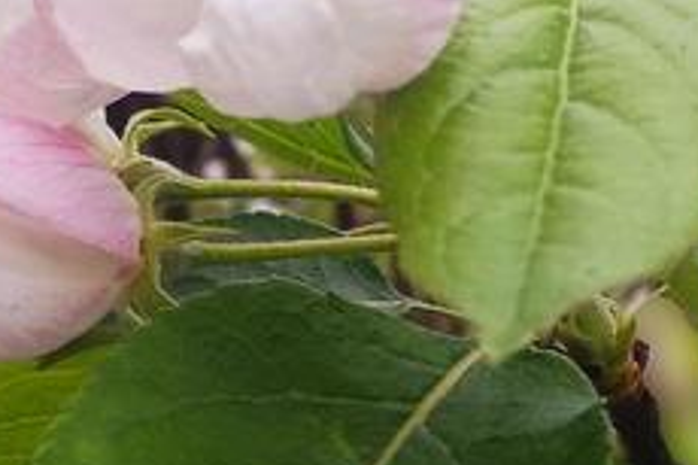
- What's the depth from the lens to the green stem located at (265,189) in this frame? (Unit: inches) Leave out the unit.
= 12.8
